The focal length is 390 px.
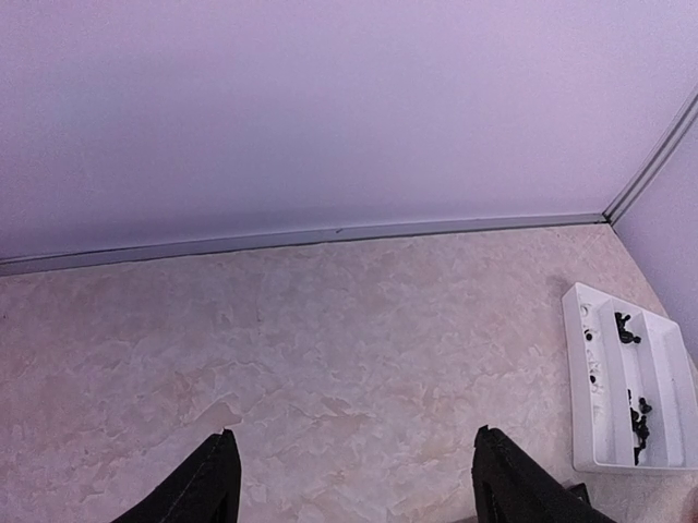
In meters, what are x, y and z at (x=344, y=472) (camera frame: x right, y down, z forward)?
(-0.006, 0.191, 0.315)

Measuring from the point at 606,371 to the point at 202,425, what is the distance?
0.514m

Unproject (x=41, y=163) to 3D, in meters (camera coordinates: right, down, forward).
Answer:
(-0.321, -0.102, 0.302)

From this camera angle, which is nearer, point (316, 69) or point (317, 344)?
point (316, 69)

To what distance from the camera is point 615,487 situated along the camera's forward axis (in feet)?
1.114

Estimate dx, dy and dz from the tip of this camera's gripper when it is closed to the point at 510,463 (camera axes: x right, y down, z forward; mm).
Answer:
(34, -6, -22)

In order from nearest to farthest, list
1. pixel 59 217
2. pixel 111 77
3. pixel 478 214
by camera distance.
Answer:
pixel 111 77 → pixel 59 217 → pixel 478 214

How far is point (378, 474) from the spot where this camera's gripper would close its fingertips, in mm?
270

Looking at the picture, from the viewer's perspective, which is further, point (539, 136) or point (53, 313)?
point (539, 136)

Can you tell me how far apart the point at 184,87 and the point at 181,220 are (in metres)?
0.175

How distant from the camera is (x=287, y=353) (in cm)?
37.8

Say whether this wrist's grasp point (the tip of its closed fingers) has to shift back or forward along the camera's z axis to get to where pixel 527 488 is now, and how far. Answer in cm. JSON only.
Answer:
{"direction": "back", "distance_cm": 3.2}

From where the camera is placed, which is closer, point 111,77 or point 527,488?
point 527,488

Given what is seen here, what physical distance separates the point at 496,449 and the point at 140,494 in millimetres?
322

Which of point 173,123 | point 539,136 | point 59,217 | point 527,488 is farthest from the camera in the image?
point 539,136

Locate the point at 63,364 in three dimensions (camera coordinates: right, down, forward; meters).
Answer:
(-0.290, 0.104, 0.305)

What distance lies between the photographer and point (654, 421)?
0.393 m

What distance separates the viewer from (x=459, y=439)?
0.355m

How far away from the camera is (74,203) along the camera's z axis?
356mm

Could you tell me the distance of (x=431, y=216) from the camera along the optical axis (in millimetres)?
570

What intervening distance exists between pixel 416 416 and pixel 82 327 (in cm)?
36.0

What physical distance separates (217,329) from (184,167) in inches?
6.89

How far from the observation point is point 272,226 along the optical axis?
1.603 feet

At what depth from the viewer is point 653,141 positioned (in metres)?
0.570

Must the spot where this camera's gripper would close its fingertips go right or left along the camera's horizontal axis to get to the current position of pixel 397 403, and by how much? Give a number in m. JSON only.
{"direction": "right", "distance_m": 0.046}

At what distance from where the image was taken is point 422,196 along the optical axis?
20.81 inches

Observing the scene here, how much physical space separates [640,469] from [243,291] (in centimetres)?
52.8
